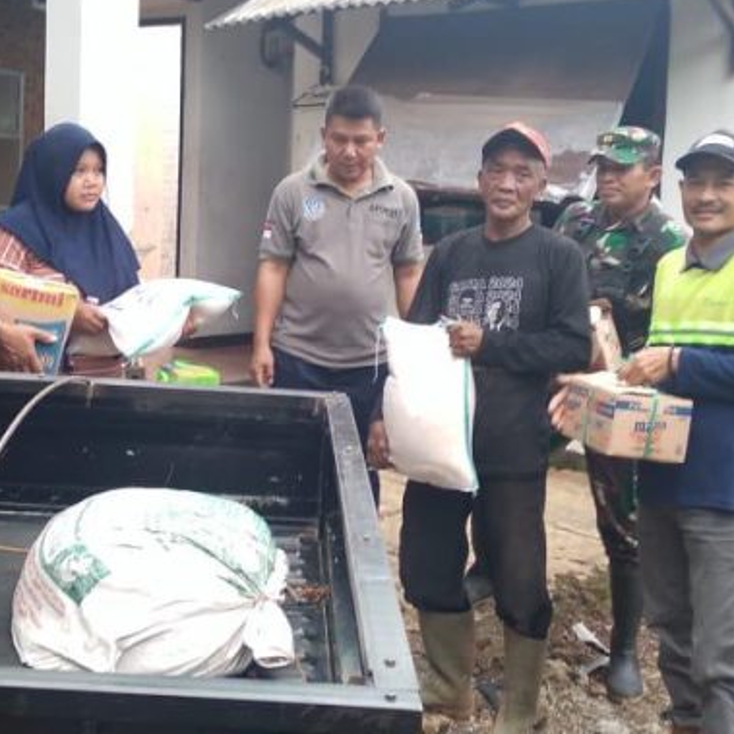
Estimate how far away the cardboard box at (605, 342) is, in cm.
345.7
